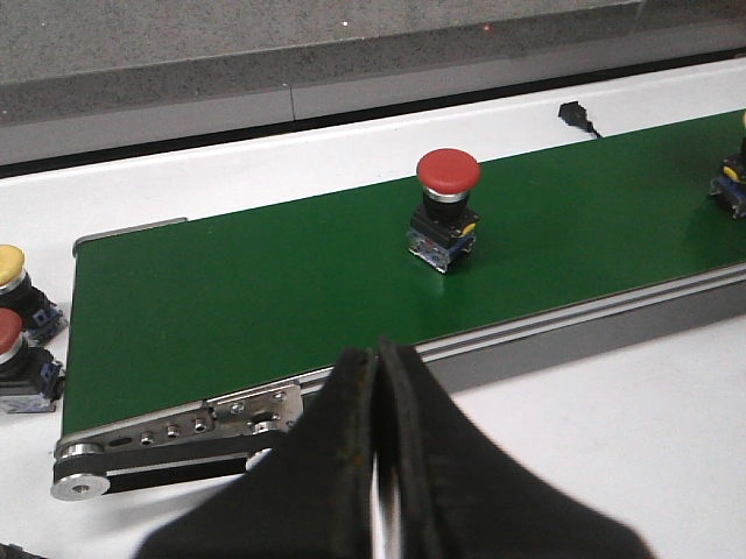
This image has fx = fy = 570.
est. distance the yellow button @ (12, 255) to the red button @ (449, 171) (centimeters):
30
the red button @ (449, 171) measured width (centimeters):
4
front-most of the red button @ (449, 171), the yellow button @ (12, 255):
red button
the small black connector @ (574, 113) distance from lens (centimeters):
62
